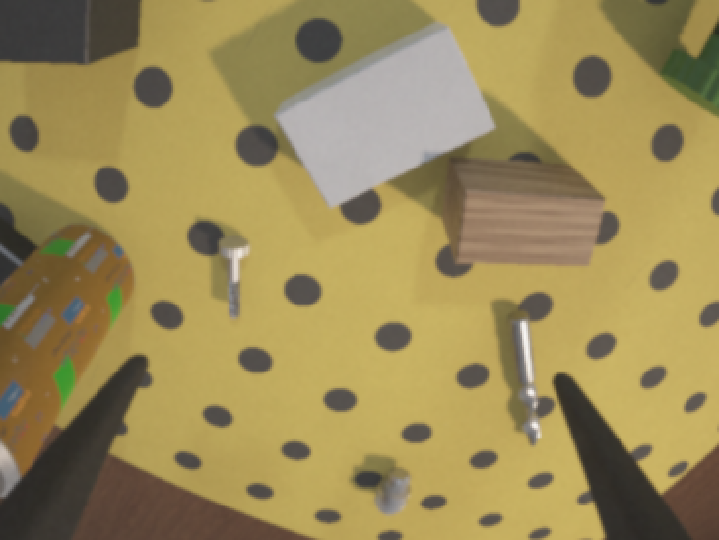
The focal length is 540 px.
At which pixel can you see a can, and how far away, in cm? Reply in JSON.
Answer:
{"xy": [16, 361], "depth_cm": 16.2}

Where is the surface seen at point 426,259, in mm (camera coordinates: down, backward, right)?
(-5, -255, 32)

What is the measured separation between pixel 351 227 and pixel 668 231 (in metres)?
0.16

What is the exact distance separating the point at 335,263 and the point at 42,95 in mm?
163

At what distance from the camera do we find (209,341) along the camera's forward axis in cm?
28.1

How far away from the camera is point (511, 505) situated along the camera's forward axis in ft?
1.17

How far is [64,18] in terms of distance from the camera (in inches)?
5.99

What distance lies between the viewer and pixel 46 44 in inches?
6.15

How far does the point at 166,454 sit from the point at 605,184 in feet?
1.01

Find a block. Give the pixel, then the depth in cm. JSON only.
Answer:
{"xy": [521, 213], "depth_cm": 19.8}

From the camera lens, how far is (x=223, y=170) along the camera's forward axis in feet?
0.76

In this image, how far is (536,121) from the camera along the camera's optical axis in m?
0.22

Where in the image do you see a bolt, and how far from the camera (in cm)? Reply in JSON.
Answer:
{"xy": [233, 251], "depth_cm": 23.7}

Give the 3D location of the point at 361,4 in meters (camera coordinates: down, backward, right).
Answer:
(-0.105, -0.197, 0.001)

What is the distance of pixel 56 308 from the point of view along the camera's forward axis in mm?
192

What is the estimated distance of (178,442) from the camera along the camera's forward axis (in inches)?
12.70
